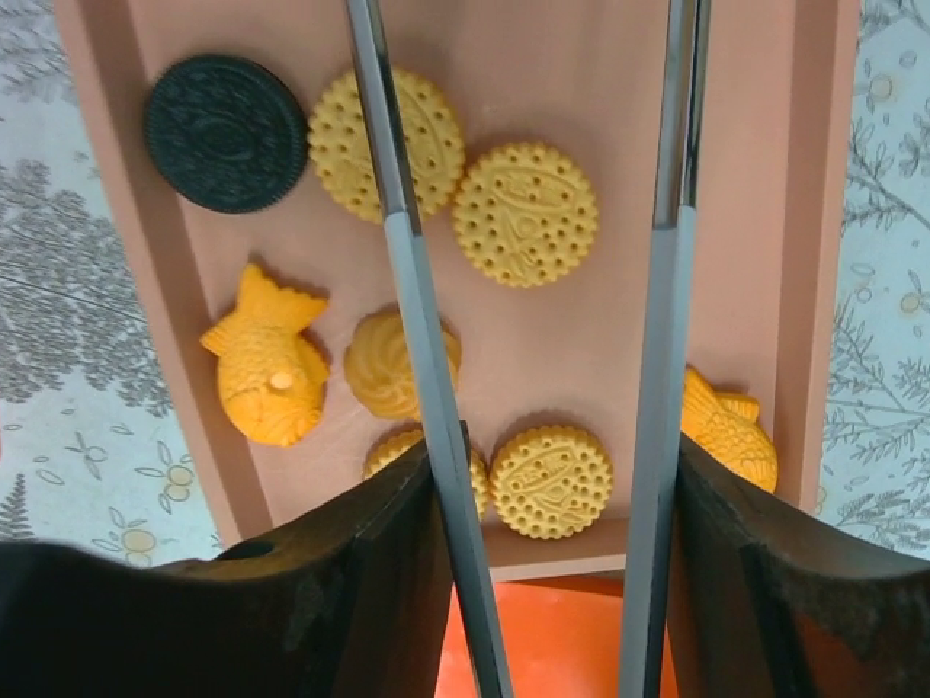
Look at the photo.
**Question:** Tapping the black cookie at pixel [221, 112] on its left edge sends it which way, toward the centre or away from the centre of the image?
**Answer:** toward the centre

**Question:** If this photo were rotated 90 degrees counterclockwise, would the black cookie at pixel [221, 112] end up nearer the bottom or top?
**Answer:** bottom

